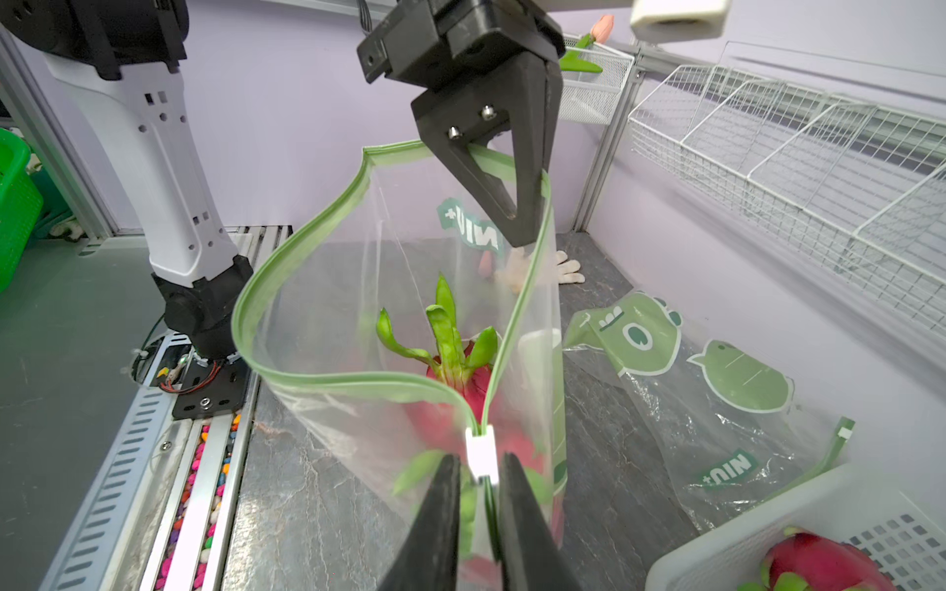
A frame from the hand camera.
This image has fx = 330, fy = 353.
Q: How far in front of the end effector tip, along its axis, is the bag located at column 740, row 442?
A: 8 inches
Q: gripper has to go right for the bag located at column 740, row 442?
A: yes
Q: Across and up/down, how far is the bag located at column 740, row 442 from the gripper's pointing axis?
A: right 12 inches / down 9 inches
